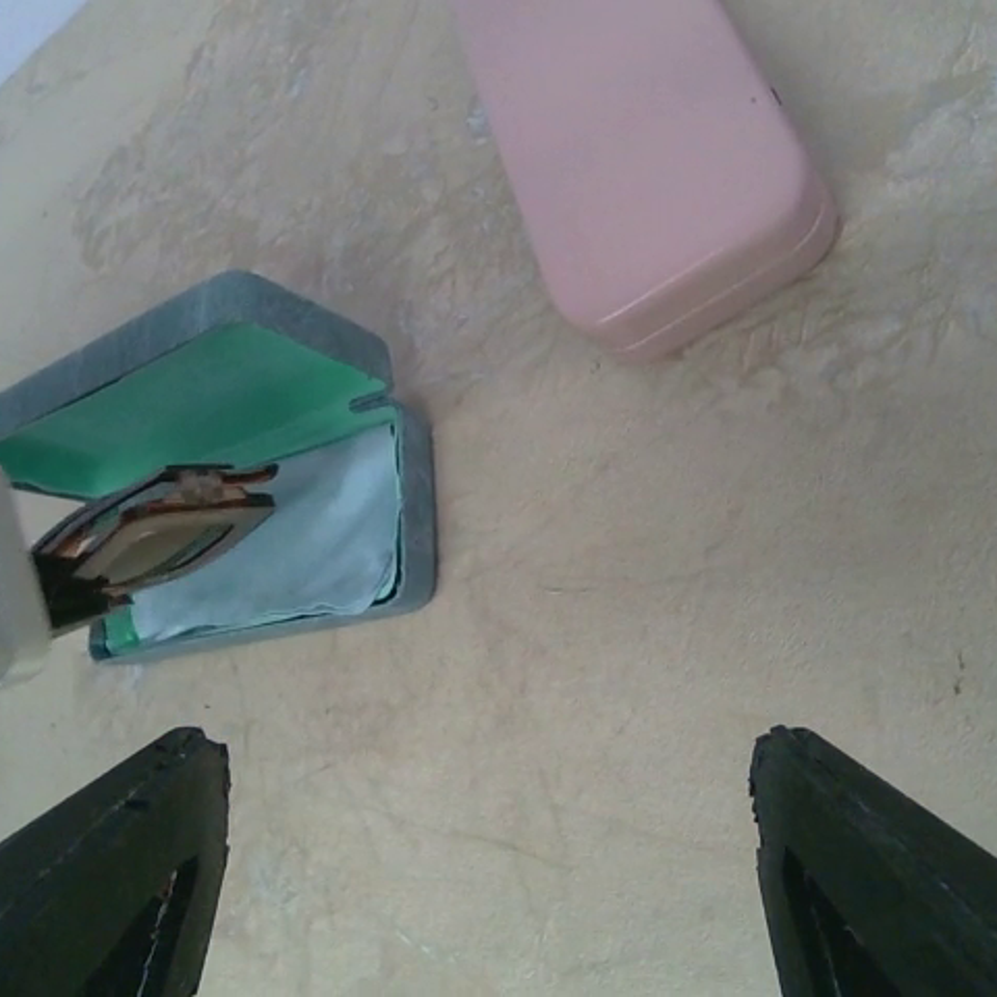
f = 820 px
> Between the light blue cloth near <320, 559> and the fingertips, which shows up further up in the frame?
the light blue cloth near <320, 559>
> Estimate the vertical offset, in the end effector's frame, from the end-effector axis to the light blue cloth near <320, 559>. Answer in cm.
6.7 centimetres down
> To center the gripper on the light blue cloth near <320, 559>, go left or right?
left
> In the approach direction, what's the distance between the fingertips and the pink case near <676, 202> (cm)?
13.5 centimetres
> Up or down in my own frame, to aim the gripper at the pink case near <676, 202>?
up
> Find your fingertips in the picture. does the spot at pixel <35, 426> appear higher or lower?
higher
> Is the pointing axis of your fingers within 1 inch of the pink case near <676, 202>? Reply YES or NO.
NO
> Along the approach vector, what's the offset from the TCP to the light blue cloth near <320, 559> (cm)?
16.3 centimetres
